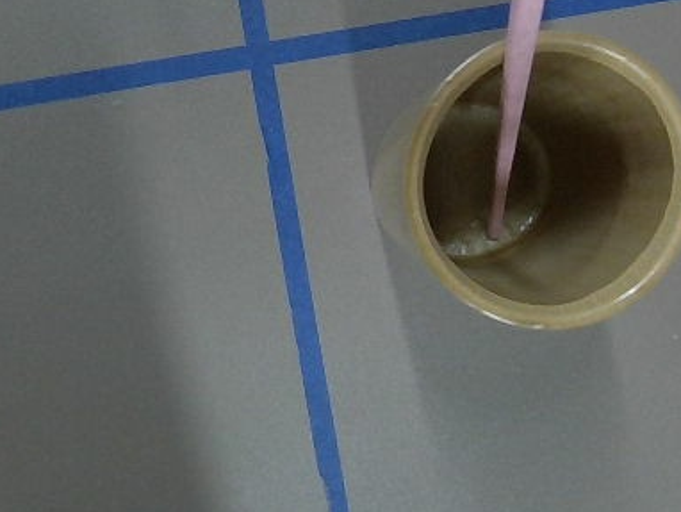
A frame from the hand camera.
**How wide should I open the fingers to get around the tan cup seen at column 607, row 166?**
3 in

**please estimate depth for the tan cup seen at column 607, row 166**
11 in

